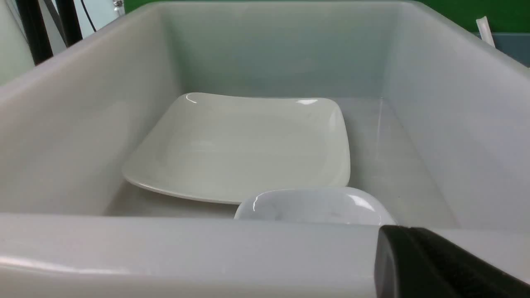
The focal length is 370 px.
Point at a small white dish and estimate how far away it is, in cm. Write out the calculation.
Pixel: (230, 147)
Edge pixels: (140, 145), (349, 153)
Size in pixels = √((349 - 140)² + (153 - 145)²) = 209 px
Physical size ≈ 24.4 cm
Distance = focal length × physical size / size in pixels = 370 × 24.4 / 209 = 43.2 cm
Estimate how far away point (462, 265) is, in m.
0.090
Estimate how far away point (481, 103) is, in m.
0.332
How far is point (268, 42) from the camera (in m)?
0.589
